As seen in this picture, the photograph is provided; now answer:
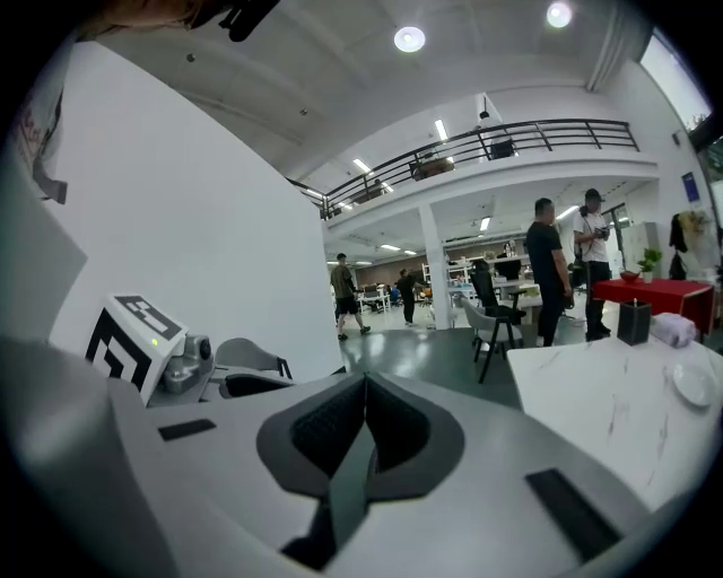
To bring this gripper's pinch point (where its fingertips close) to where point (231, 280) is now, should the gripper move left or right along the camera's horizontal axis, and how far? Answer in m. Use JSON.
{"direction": "left", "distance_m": 0.925}

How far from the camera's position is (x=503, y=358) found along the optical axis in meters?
1.507

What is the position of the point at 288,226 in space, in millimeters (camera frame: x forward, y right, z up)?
(1484, -722, 593)

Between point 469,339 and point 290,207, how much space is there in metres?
2.890

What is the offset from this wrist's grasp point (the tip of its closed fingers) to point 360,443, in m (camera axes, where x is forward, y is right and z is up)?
(0.792, -0.018, -0.973)

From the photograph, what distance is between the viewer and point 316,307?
5.640ft

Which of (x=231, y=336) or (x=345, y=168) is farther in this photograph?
(x=345, y=168)

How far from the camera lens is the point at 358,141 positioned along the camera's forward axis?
357.9cm

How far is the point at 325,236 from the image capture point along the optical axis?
13.244ft

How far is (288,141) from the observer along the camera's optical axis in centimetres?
375.9

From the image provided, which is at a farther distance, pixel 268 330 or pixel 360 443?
pixel 268 330

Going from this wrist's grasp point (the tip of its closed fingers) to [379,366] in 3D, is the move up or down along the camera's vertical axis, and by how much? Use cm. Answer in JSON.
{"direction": "down", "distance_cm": 92.1}

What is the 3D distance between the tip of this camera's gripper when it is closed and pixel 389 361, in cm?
221.7

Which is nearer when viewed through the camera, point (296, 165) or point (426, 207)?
point (426, 207)

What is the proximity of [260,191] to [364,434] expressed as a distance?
2.089m

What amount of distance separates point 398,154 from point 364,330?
18.983 feet

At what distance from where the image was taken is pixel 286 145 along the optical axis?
3856 mm

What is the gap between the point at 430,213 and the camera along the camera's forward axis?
2.796 m

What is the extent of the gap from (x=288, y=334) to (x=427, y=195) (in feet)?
10.082

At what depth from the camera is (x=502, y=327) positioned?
1297 mm

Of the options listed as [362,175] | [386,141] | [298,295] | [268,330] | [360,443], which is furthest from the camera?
[386,141]

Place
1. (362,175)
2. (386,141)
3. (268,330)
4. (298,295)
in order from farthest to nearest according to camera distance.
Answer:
(386,141) > (362,175) > (298,295) > (268,330)

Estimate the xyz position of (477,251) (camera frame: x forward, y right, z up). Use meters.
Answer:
(5.567, 4.173, 1.392)

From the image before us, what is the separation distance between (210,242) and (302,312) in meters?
0.962

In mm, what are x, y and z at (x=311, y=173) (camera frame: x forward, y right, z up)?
(4508, -1639, 3545)

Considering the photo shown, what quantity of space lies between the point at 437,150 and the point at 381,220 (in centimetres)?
202.7

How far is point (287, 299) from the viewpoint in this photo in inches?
56.28
